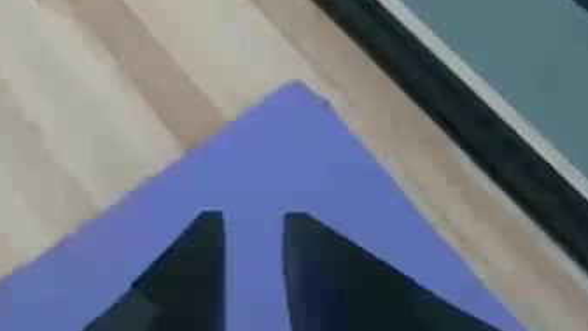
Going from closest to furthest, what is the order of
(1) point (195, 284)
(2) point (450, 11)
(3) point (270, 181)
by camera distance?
(1) point (195, 284)
(3) point (270, 181)
(2) point (450, 11)

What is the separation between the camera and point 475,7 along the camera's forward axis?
147.1 cm

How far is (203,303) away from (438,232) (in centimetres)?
26.9

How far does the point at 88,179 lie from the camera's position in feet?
0.983

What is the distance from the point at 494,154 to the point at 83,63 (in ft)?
0.799

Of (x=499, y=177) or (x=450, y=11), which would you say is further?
(x=450, y=11)

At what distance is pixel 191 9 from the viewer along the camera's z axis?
348 mm

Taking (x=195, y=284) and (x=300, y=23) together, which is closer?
(x=195, y=284)

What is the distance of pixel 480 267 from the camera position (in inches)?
12.62

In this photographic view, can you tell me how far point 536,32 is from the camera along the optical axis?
1.473 m

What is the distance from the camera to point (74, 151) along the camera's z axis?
30.4 centimetres

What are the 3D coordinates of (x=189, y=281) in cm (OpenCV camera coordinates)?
(-1.4, 1.5, 7.4)

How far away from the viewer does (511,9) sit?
4.872ft

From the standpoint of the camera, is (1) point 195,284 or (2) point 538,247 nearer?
(1) point 195,284

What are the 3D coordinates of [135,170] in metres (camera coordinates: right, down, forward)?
(-0.088, 0.003, 0.306)

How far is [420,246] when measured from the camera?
12.50 inches

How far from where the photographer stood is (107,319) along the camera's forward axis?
6.3cm

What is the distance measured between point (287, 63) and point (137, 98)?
9.3cm

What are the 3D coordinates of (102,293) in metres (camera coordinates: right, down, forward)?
(-0.098, 0.065, 0.279)

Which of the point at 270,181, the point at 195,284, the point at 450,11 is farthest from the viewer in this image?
the point at 450,11

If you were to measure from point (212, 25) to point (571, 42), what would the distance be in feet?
4.448

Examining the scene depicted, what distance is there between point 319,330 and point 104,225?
0.753ft

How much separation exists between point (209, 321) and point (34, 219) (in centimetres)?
25.3
